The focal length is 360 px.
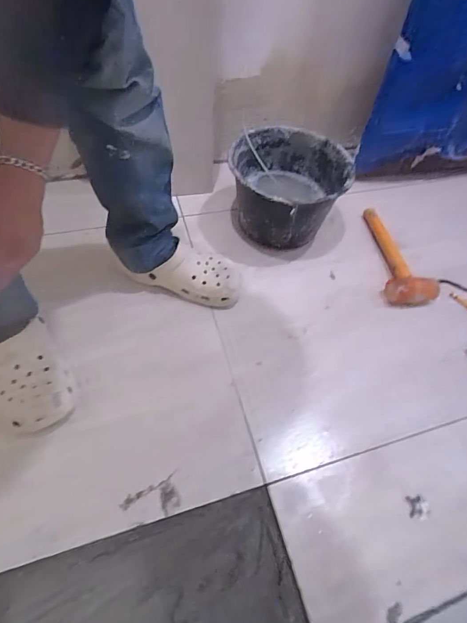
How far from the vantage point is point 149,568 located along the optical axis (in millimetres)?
484

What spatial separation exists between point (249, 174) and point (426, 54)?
0.505m

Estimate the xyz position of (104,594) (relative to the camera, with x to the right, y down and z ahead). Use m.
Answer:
(-0.161, 0.352, 0.466)

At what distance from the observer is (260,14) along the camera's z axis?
79.0cm

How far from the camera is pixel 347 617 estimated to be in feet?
1.540

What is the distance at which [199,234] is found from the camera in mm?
852

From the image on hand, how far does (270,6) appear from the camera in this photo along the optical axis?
2.598 feet

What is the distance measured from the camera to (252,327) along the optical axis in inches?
27.58

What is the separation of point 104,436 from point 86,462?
0.041 meters

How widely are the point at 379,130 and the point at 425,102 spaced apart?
0.387ft

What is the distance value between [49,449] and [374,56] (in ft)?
3.668

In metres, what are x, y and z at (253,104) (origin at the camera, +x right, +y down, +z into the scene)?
(0.049, -0.515, 0.862)

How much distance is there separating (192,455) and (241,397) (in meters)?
0.123

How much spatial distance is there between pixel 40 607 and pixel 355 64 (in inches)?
48.80

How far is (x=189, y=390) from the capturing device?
2.041ft

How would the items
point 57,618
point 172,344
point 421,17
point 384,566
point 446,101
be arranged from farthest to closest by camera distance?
point 446,101, point 421,17, point 172,344, point 384,566, point 57,618

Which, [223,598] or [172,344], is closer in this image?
[223,598]

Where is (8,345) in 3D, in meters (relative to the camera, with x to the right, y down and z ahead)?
(-0.350, 0.052, 0.560)

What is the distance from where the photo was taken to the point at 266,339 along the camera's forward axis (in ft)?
2.249

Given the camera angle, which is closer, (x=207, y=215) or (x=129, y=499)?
(x=129, y=499)

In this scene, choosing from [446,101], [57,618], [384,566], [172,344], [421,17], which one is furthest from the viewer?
[446,101]

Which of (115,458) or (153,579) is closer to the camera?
(153,579)

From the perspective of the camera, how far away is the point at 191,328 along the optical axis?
0.687 m
